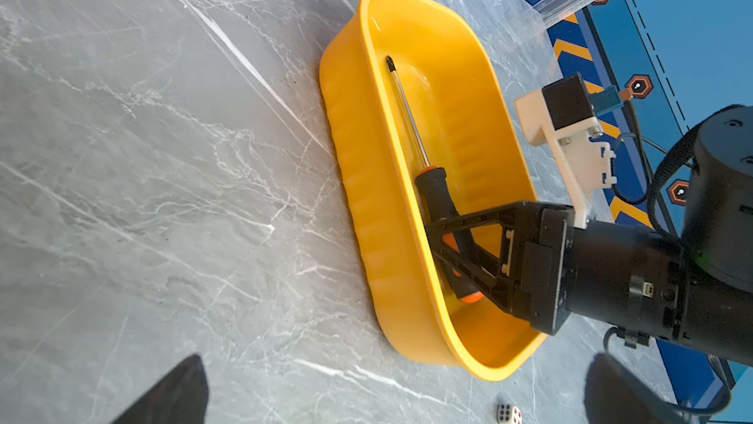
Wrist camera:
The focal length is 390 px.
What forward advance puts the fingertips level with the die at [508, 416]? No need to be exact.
Looking down the gripper's axis, the fingertips are behind the die at [508, 416] by 124mm.

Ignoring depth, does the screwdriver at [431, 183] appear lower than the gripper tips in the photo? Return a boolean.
False.

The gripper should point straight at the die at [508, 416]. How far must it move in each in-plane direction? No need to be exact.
Along its own axes, the gripper should go toward the die at [508, 416] by 85mm to the right and 217mm down.

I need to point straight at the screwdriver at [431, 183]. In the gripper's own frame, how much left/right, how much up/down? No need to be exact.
To line the gripper up with the screwdriver at [431, 183] in its own frame, it should move 26mm to the right and 69mm down.

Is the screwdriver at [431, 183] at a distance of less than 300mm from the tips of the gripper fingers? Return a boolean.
true

